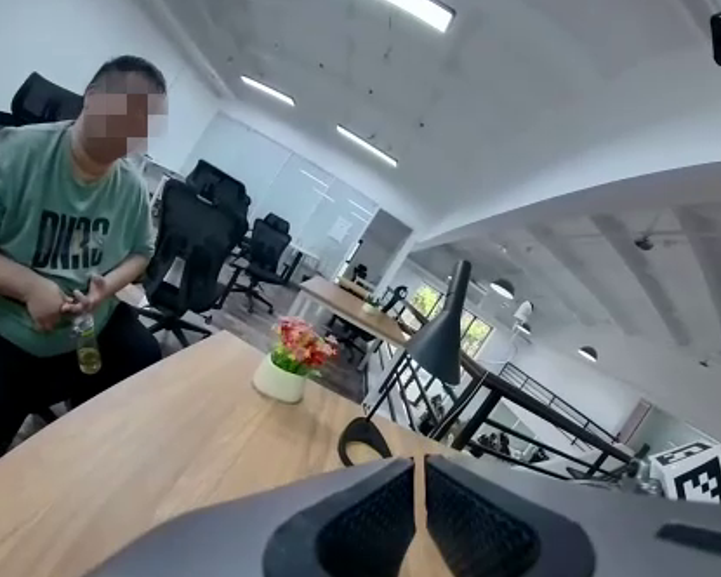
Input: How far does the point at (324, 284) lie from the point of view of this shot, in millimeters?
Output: 2607mm
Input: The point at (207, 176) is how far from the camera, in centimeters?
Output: 127cm
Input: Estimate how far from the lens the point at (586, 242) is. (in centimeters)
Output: 317cm
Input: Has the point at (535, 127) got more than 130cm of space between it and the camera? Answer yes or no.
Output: yes
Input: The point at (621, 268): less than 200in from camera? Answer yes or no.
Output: yes
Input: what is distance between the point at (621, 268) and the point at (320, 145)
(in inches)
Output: 232in
